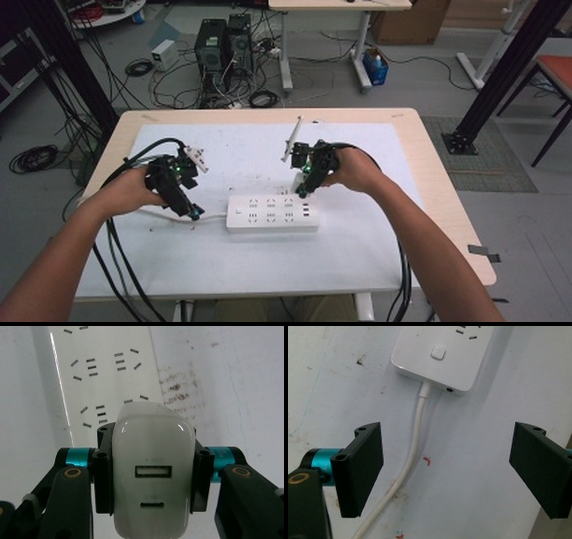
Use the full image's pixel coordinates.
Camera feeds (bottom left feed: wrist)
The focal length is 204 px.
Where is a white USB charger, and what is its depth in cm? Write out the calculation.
Location: (152, 473)
Edge pixels: (113, 470), (191, 470)
Span in pixels = 191 − 113 = 78 px
Physical span ≈ 3.0 cm
Depth = focal length × physical span ÷ span in pixels = 204 × 3.0 ÷ 78 = 7.8 cm
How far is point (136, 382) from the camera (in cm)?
17.8
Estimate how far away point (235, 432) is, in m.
0.209
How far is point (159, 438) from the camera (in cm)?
7.4
